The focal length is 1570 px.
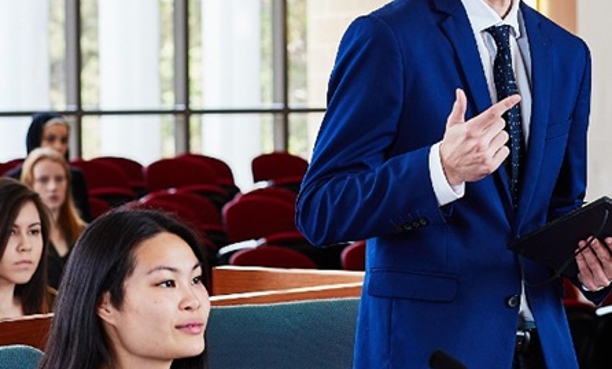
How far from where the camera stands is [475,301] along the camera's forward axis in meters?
2.19

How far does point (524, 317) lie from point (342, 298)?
55.0 inches

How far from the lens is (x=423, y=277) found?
2205mm

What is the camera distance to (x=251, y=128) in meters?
13.2

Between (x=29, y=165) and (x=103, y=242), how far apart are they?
13.4ft

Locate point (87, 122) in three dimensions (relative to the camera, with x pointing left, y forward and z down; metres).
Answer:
(1.75, 12.54, -0.49)

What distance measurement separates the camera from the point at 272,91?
1330 centimetres

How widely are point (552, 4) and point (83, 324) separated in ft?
29.7

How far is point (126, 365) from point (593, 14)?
8.53m

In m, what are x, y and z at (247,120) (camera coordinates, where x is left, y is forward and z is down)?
(0.49, 13.17, -0.54)

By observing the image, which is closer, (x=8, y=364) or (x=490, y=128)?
(x=490, y=128)

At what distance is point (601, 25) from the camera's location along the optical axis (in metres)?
10.5

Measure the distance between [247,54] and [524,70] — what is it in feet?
35.8

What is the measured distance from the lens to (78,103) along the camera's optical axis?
40.8 feet

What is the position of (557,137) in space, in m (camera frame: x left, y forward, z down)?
(-0.37, 2.31, -0.07)

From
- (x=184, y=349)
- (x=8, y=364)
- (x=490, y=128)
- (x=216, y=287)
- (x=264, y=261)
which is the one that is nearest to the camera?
(x=490, y=128)

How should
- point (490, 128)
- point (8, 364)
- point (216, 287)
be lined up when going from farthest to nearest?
1. point (216, 287)
2. point (8, 364)
3. point (490, 128)

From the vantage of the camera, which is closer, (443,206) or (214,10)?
(443,206)

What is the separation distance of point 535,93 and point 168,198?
5.98m

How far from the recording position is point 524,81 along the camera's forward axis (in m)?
2.32

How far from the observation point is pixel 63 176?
645cm

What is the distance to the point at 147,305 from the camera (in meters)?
2.44

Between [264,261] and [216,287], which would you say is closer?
[216,287]
